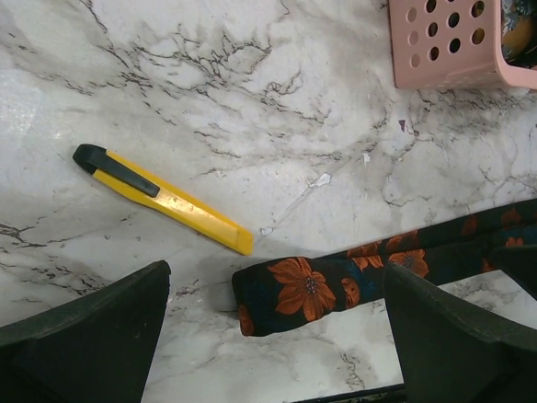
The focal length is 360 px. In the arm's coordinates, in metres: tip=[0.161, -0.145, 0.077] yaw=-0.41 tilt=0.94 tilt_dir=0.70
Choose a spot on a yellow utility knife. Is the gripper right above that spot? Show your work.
Yellow utility knife: pixel (132, 181)
Spot straight below the gripper: (216, 251)
Gap right in the picture ≈ -0.046 m
Gap up in the picture ≈ 0.038 m
Picture right, in the arm's axes = (cos(yaw), sin(yaw)) = (cos(-0.41), sin(-0.41)) = (0.917, -0.399)
Picture up, in the arm's axes = (-sin(yaw), cos(yaw)) = (0.399, 0.917)
Move = gap right × picture right + gap up × picture up = -0.046 × (0.917, -0.399) + 0.038 × (0.399, 0.917) = (-0.027, 0.053) m
Target = tip + move = (0.161, -0.145) + (-0.027, 0.053) = (0.134, -0.092) m
Distance to move = √((-0.027)² + 0.053²) = 0.059 m
Lined up (within 0.02 m)? 0.059 ≥ 0.02, so no
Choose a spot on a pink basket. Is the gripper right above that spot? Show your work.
Pink basket: pixel (447, 48)
Spot straight below the gripper: (216, 251)
Gap right in the picture ≈ 0.133 m
Gap up in the picture ≈ 0.124 m
Picture right, in the arm's axes = (cos(yaw), sin(yaw)) = (cos(-0.41), sin(-0.41)) = (0.917, -0.399)
Picture up, in the arm's axes = (-sin(yaw), cos(yaw)) = (0.399, 0.917)
Move = gap right × picture right + gap up × picture up = 0.133 × (0.917, -0.399) + 0.124 × (0.399, 0.917) = (0.171, 0.061) m
Target = tip + move = (0.161, -0.145) + (0.171, 0.061) = (0.332, -0.084) m
Distance to move = √(0.171² + 0.061²) = 0.182 m
Lined up (within 0.02 m)? 0.182 ≥ 0.02, so no
